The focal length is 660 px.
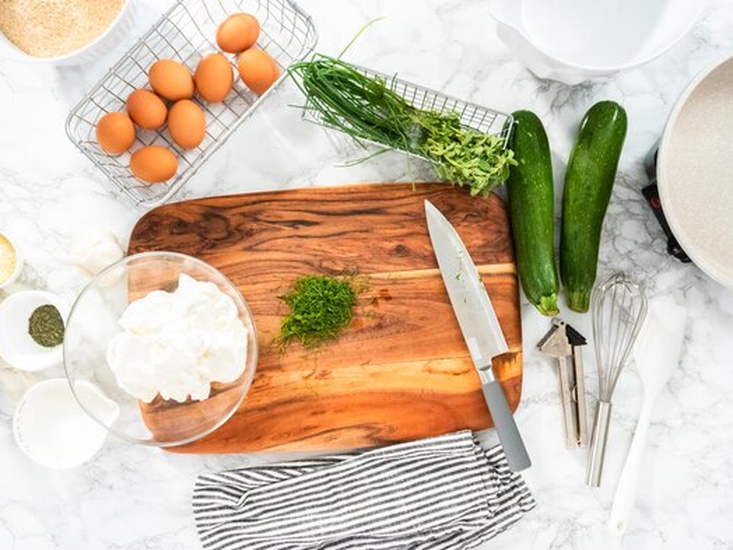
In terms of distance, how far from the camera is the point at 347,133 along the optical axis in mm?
1047

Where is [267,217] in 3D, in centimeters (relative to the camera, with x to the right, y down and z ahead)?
(-16, -9, 108)

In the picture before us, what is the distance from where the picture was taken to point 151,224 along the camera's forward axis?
107 cm

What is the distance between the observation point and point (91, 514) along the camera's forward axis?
1.16m

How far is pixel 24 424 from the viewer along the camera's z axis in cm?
111

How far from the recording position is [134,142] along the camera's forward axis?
1073 mm

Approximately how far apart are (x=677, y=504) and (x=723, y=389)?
0.71 feet

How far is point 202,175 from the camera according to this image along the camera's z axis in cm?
112

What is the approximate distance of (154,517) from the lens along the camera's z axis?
3.80 ft

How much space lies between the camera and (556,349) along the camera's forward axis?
3.52 feet

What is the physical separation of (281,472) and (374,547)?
0.64 ft

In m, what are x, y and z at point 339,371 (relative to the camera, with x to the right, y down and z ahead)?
(-0.04, 0.16, 1.07)

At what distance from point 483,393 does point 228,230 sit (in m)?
0.49

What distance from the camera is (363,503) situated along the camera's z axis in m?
1.06

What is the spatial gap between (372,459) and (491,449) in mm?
199

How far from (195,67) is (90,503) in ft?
2.54

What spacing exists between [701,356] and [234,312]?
79cm

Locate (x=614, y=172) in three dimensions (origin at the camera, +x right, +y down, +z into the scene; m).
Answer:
(0.40, -0.16, 1.04)
